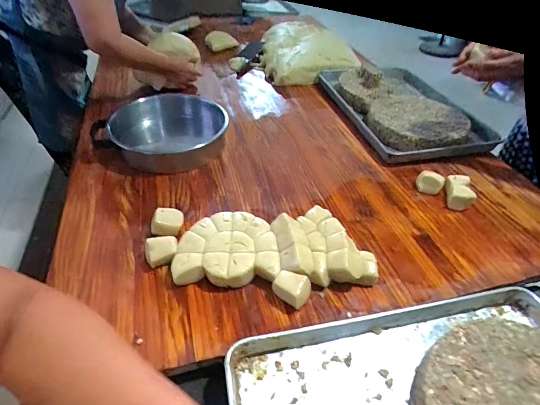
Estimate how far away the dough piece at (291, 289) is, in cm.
63.1
